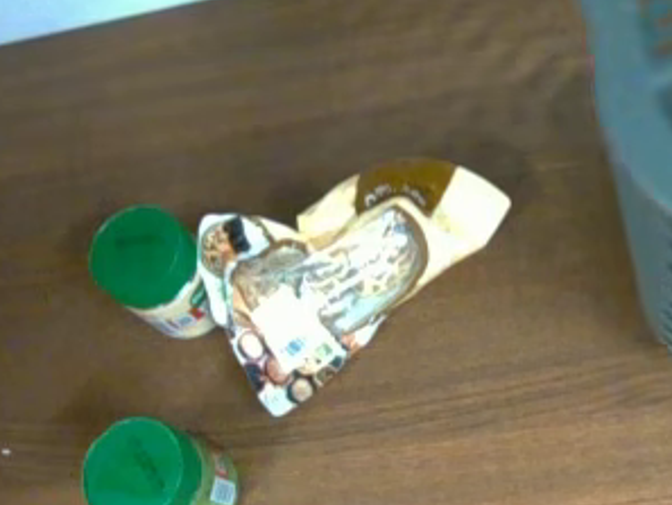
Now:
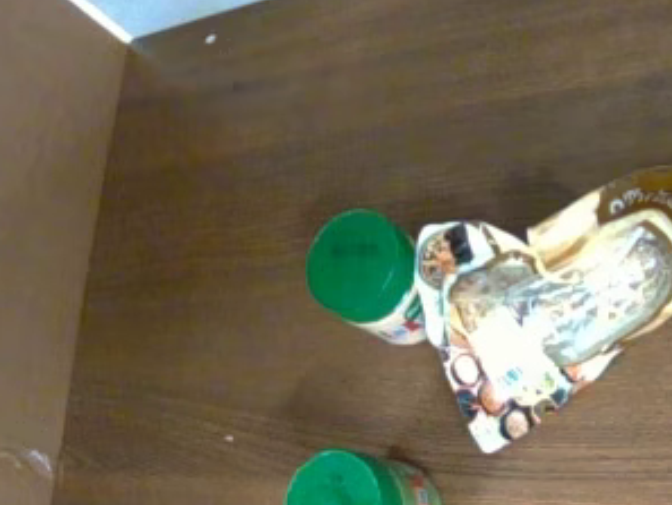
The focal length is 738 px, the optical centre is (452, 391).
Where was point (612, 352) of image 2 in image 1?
[377, 321]
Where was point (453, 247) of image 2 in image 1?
[231, 239]
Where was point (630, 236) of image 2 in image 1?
[383, 218]
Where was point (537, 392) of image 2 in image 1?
[317, 361]
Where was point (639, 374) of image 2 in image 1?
[402, 339]
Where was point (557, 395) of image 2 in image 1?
[335, 361]
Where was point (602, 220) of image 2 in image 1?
[360, 211]
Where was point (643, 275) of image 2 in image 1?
[397, 251]
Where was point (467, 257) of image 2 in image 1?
[244, 247]
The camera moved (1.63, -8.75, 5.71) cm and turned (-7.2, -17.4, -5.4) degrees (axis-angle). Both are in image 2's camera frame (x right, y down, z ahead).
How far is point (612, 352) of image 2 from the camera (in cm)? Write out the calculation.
Same point in image 1: (377, 321)
Lens distortion: small
Corrected for the turn = (377, 321) rotated by (7.2, 17.4, 5.4) degrees = (616, 227)
Shift in y = 227 - 352 = -125 px
Pixels from centre = 227 - 391 = -164 px
Depth = (focal length * move down - pixels from centre * move ahead) / shift = (738 * (-8.75) - (-164) * 5.71) / (-125) = (-6457.5 - (-936.44)) / (-125) = -5521.06 / (-125) = 44.2 cm
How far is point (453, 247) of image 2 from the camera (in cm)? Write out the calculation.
Same point in image 1: (231, 239)
Lens distortion: small
Corrected for the turn = (231, 239) rotated by (7.2, 17.4, 5.4) degrees = (477, 137)
Shift in y = 137 - 247 = -110 px
Pixels from centre = 137 - 391 = -254 px
Depth = (focal length * move down - pixels from centre * move ahead) / shift = (738 * (-8.75) - (-254) * 5.71) / (-110) = (-6457.5 - (-1450.34)) / (-110) = -5007.16 / (-110) = 45.5 cm
